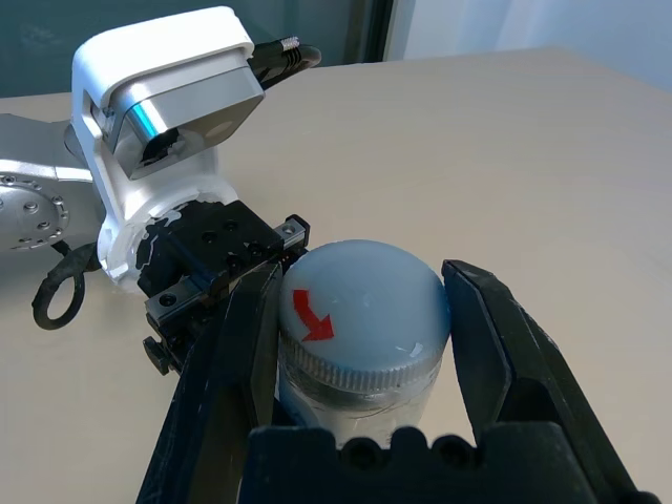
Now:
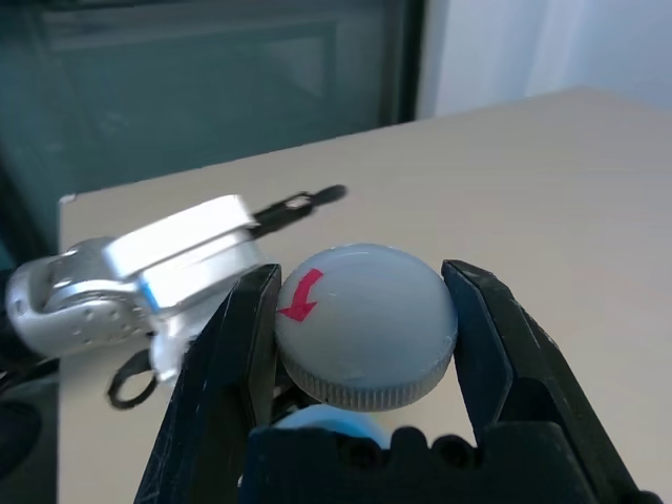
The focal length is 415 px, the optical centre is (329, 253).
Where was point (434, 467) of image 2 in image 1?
on the gripper
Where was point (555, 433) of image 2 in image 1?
on the gripper
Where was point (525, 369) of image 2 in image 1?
on the gripper
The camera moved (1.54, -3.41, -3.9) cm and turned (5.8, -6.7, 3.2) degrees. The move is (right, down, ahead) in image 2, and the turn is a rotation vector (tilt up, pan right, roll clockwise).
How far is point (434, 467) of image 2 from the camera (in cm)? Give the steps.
Same point in image 1: it moves with the camera, so can't triangulate
Estimated depth ≈ 6.0 cm
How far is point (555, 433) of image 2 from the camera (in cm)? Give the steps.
Same point in image 1: it moves with the camera, so can't triangulate
Estimated depth ≈ 6.4 cm
